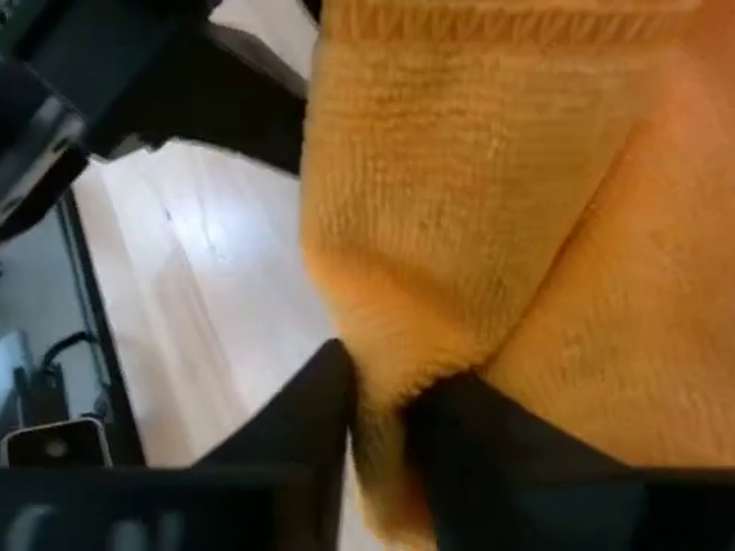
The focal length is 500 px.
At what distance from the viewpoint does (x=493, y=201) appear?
0.091m

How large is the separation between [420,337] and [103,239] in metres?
0.268

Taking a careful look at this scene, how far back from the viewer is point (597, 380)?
10.2 centimetres

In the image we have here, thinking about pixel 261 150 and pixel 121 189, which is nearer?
pixel 261 150

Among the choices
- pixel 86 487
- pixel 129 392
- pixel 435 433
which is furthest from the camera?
pixel 129 392

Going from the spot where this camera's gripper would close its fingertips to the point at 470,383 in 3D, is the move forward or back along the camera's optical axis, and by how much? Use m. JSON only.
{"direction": "back", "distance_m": 0.026}

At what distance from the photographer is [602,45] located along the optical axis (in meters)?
0.082

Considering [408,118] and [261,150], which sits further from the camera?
[261,150]

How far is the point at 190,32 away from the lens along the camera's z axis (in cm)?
9.5

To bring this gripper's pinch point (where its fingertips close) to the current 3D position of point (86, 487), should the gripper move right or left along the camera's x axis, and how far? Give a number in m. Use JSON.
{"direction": "left", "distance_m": 0.024}

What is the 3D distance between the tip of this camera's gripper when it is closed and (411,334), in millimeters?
21

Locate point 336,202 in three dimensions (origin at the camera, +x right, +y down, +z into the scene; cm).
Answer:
(-0.6, -1.3, 9.0)

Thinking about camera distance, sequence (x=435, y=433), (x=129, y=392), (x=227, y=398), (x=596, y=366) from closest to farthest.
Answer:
(x=435, y=433), (x=596, y=366), (x=227, y=398), (x=129, y=392)

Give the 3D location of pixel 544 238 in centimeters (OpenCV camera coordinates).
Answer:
(3.4, -0.7, 9.9)

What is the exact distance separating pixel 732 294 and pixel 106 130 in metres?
0.122

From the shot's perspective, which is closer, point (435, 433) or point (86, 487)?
point (86, 487)

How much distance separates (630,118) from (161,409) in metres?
0.228

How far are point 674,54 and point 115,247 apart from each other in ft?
0.910

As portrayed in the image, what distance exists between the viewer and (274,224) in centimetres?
17.9

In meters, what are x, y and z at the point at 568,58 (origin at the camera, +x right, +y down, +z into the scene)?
(0.032, -0.035, 0.082)

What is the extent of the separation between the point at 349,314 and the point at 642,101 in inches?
2.57

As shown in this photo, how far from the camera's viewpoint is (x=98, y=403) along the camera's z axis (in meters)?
0.268

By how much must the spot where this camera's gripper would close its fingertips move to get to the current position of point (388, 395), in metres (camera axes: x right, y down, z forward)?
(-0.001, 0.003, -0.022)

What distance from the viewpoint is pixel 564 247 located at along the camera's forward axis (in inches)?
4.18

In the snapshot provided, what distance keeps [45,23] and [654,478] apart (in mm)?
115

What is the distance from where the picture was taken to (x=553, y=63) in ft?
0.269

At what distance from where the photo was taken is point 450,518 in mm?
76
